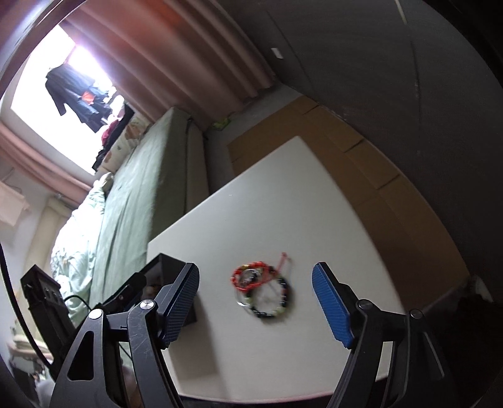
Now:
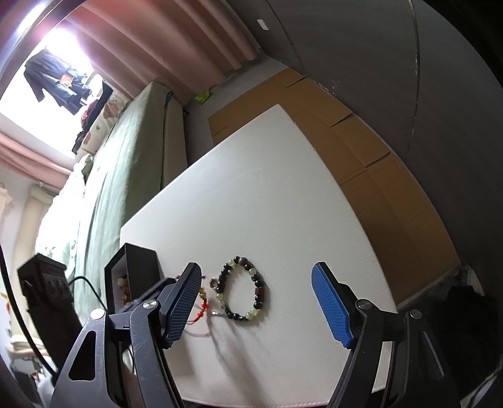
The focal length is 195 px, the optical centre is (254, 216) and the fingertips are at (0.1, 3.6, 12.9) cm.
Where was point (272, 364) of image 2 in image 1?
[295, 359]
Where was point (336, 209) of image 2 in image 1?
[349, 224]
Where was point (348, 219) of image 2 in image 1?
[359, 233]
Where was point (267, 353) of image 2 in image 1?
[292, 351]
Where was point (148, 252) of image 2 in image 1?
[180, 263]
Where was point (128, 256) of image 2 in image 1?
[163, 265]
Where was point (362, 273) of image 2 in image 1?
[371, 279]
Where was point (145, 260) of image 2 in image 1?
[177, 270]
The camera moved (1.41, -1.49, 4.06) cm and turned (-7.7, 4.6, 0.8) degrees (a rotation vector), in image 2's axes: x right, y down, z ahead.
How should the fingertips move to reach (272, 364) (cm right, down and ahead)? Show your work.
Match in image 1: (295, 359)
Lens distortion: too large to triangulate
Estimated depth ≈ 14.6 cm
Right of the camera ≈ 1.7 cm
Down from the camera ≈ 14.2 cm
Offset = (right, down, depth) - fingertips = (1.7, 14.2, 14.6) - (0.1, 3.6, 12.9) = (1.6, 10.6, 1.7) cm
Between the fingers? no
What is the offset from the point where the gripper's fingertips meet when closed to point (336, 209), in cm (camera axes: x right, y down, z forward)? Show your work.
Match in image 1: (349, 224)
Lens distortion: too large to triangulate
Estimated depth ≈ 16.6 cm
Right of the camera ≈ 7.4 cm
Down from the camera ≈ -0.6 cm
Offset = (right, down, depth) - fingertips = (7.4, -0.6, 16.6) - (0.1, 3.6, 12.9) = (7.3, -4.2, 3.7) cm
Between the fingers? no
